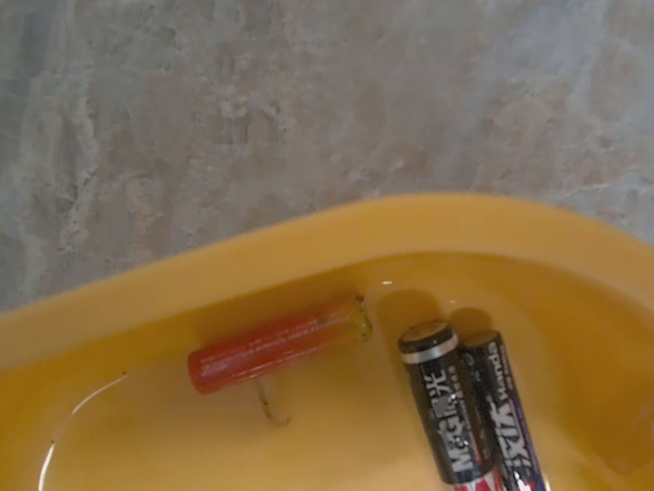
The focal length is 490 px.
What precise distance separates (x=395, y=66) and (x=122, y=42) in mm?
59

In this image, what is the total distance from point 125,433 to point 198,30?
8.8cm

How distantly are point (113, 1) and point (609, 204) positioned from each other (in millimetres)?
115

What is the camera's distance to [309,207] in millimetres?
114

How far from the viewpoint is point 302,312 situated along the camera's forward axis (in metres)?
0.114

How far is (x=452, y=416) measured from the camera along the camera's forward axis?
0.353 ft

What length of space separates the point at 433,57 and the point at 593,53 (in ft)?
0.110

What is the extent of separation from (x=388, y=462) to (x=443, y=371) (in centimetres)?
2.6

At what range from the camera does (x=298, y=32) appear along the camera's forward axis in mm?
112

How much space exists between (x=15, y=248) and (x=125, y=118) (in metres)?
0.039

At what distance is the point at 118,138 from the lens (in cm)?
11.8

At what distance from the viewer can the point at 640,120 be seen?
0.104 meters

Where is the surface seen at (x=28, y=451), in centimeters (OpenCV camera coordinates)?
(-7.1, 4.7, 11.9)

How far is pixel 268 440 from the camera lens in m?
0.117

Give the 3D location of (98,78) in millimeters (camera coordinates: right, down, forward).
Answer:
(-49, -33, 117)

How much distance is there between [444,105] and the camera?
0.109 meters

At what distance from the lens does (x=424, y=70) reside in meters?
0.109

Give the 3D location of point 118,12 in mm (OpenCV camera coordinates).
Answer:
(-43, -45, 116)
